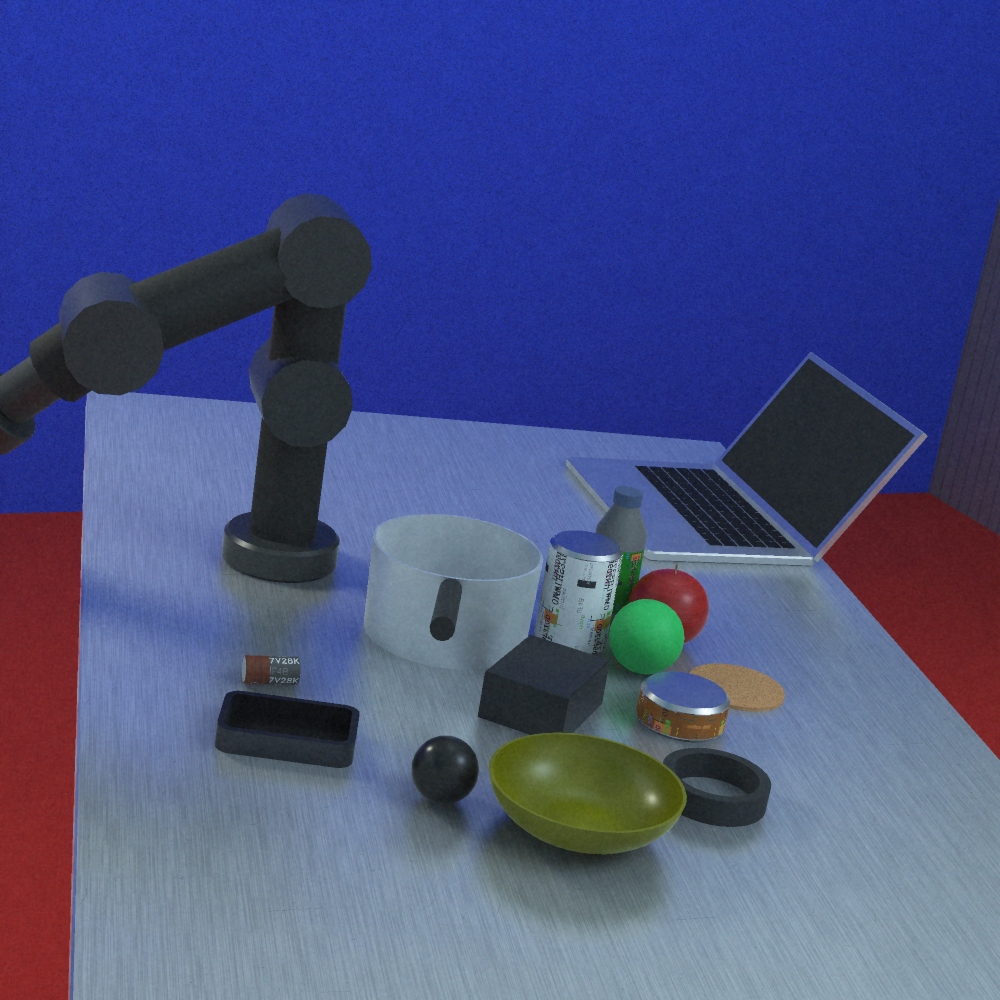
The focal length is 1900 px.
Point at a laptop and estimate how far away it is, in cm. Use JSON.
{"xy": [768, 477], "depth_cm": 240.8}
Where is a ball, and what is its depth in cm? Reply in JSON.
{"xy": [445, 769], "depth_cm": 155.2}
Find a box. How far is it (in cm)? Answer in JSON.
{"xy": [543, 687], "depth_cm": 171.4}
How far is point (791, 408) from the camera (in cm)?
245.8
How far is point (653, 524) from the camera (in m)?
2.266
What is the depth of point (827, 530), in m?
2.251
